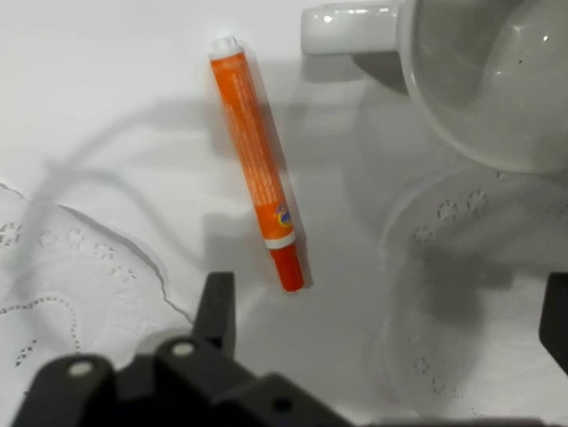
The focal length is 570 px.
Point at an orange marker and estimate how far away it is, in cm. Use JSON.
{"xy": [255, 164], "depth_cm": 27.9}
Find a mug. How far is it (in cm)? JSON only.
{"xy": [556, 55], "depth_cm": 24.9}
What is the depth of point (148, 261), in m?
0.31
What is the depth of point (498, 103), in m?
0.25
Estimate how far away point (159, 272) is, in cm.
31.8
